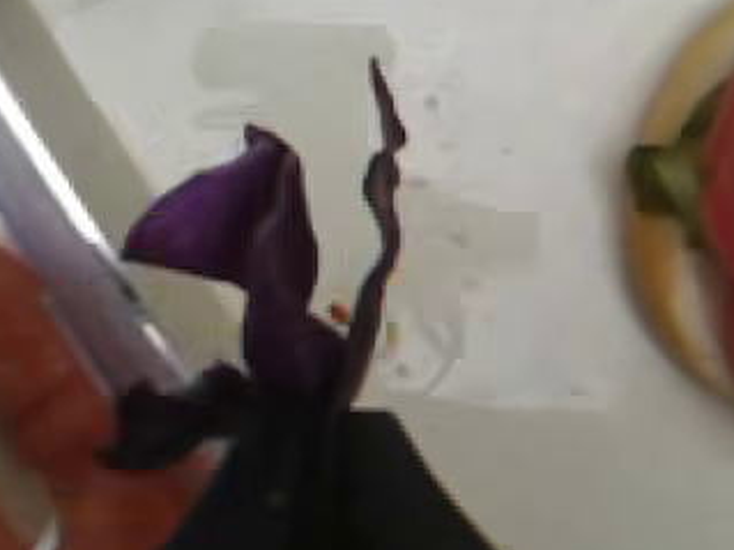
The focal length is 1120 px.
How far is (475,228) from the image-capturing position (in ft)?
0.749

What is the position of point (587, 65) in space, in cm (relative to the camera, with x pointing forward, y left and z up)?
(22.4, -4.4, 4.1)

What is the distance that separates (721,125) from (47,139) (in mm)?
121

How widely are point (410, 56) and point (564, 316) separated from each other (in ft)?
0.202

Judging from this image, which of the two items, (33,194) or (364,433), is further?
(33,194)

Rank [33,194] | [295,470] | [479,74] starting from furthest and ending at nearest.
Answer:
[479,74] → [33,194] → [295,470]

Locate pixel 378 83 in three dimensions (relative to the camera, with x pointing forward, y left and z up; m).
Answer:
(0.221, -0.002, 0.038)

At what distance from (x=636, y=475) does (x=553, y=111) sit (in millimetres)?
78

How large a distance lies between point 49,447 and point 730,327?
4.91 inches

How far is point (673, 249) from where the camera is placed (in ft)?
0.698

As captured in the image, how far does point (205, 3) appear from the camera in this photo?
21.7 centimetres

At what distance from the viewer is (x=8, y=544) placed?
17.9cm

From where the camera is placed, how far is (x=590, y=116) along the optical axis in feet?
0.740

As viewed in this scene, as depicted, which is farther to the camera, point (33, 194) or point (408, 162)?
point (408, 162)

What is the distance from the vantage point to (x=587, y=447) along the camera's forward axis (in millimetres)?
238

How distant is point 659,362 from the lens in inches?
9.26

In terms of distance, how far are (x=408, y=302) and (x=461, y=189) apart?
2.5 cm

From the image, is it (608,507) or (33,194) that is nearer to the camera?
(33,194)

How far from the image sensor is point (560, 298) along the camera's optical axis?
0.760ft

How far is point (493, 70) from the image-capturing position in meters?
0.223

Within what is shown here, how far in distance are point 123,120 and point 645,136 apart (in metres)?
0.102

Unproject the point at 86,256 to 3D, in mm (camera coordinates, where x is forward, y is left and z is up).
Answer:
(202, 51, 3)

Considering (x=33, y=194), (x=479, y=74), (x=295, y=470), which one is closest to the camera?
(x=295, y=470)
